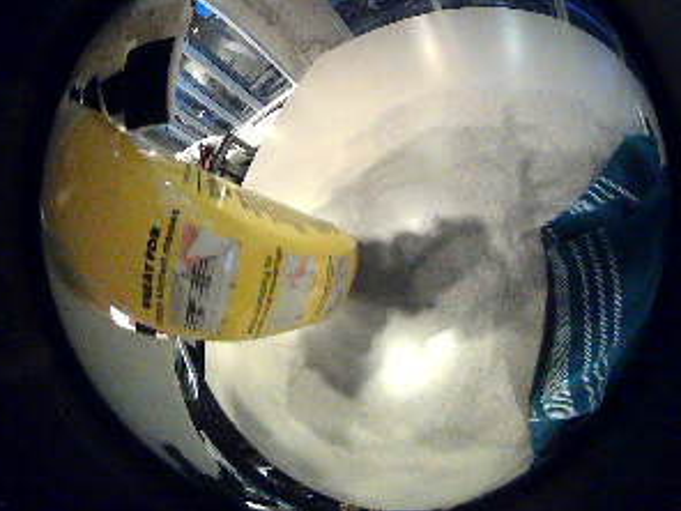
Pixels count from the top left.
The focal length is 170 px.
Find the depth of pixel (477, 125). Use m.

About 0.081 m from the camera.

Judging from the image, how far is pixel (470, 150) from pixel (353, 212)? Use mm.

It comes to 103 mm.

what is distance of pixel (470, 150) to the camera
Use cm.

It's about 8.5 cm away.

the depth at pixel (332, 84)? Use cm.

Roughly 21.2 cm.

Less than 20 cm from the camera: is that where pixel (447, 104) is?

yes

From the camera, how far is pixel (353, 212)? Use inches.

Maybe 5.4 in.

